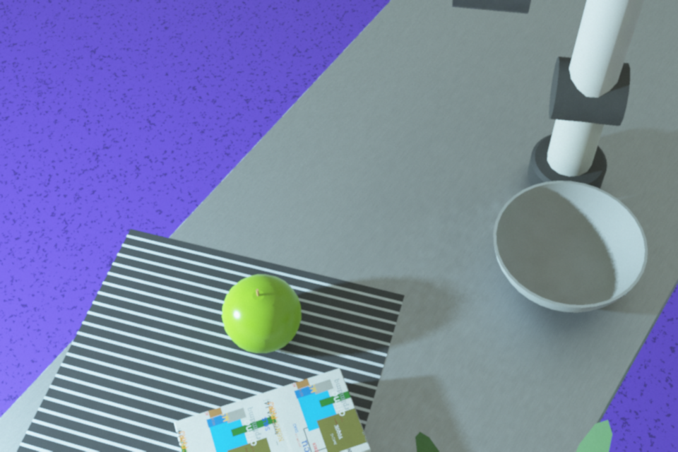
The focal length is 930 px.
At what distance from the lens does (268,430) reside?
88.3 centimetres

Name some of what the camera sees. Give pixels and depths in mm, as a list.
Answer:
- bowl (569, 246): 1031 mm

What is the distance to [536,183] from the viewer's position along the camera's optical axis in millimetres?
1065

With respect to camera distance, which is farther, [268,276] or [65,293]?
[65,293]

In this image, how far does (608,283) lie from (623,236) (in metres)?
0.054

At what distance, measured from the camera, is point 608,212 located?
1014mm

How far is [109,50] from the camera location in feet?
7.543

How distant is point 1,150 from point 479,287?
147.0 centimetres

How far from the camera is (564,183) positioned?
3.334 ft

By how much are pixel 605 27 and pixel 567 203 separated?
0.770 feet

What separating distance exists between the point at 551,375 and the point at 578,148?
0.246 m

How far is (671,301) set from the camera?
6.094 feet

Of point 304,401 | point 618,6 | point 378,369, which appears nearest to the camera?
point 618,6

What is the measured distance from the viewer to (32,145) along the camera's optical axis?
213.4 centimetres

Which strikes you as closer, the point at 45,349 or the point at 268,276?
the point at 268,276

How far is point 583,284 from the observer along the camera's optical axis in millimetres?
1003

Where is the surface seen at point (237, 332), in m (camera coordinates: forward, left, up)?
(0.925, 0.101, -0.106)

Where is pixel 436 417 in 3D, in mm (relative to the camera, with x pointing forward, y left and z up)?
(926, -96, -190)
